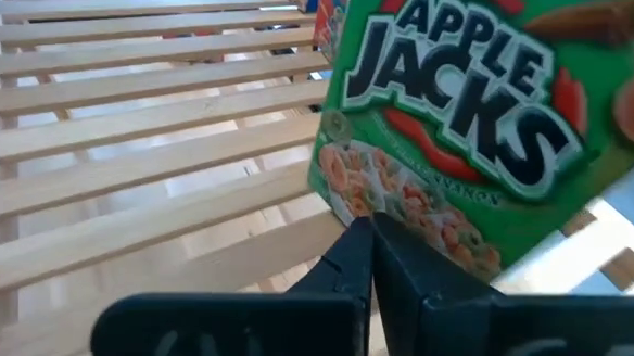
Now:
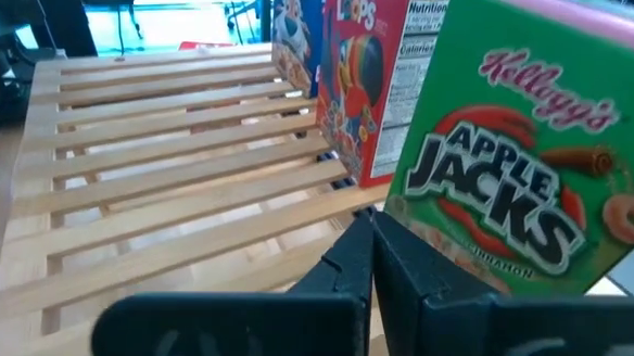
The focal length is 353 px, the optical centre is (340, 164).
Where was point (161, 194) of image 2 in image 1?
[127, 102]
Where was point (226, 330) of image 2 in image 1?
on the gripper
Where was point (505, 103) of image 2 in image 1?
out of view
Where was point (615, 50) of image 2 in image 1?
out of view
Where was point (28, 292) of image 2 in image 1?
out of view
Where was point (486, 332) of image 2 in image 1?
on the gripper
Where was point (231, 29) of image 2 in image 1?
out of view
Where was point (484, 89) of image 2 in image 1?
out of view
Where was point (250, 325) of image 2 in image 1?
on the gripper
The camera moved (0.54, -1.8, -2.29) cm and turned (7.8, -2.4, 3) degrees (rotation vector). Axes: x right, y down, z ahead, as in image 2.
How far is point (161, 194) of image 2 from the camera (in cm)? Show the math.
Same point in image 1: (127, 102)
Lens distortion: small
Without the rotation = (127, 102) rotated by (-7.8, 2.4, -3) degrees = (148, 162)
Shift in y = 162 - 194 = -32 px
Pixels from centre = 162 - 164 = -2 px
Depth = (focal length * move down - pixels from centre * move ahead) / shift = (353 * (-1.8) - (-2) * (-2.29)) / (-32) = (-635.4 - 4.58) / (-32) = -639.98 / (-32) = 20.0 cm
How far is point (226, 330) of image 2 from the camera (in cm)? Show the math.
Same point in image 1: it moves with the camera, so can't triangulate
Estimated depth ~ 3.5 cm
